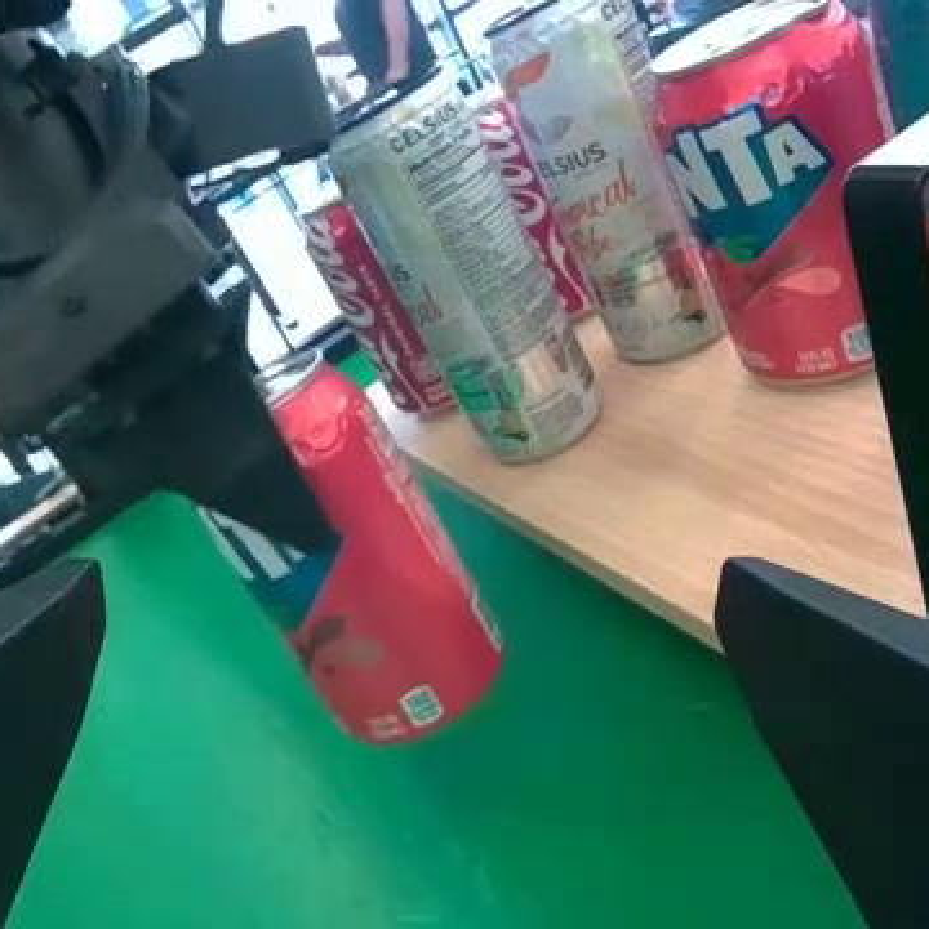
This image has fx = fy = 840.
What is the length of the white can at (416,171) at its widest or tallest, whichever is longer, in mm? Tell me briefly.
I'd guess 153 mm.

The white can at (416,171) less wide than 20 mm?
nope

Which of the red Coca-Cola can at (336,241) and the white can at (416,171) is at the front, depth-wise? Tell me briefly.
The white can is closer to the camera.

